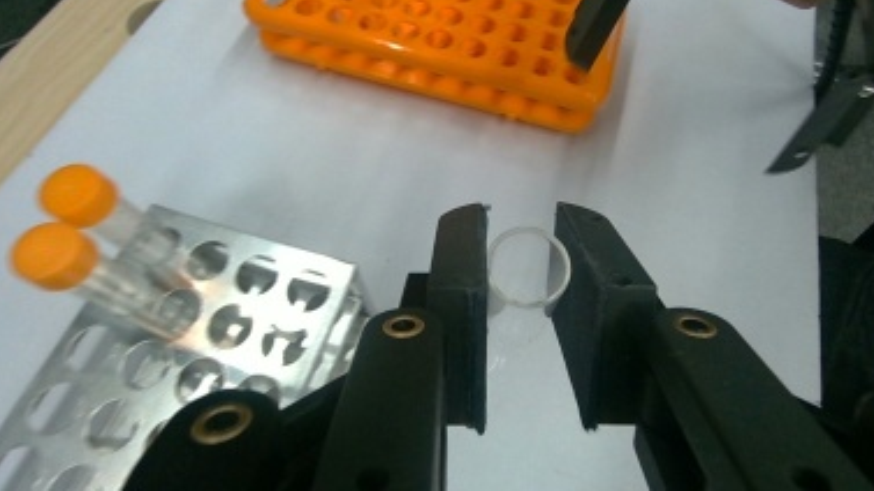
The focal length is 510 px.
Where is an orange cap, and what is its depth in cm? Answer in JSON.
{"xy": [54, 253], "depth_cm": 16.1}
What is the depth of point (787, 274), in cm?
31.2
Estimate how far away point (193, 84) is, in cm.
35.2
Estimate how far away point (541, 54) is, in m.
0.32
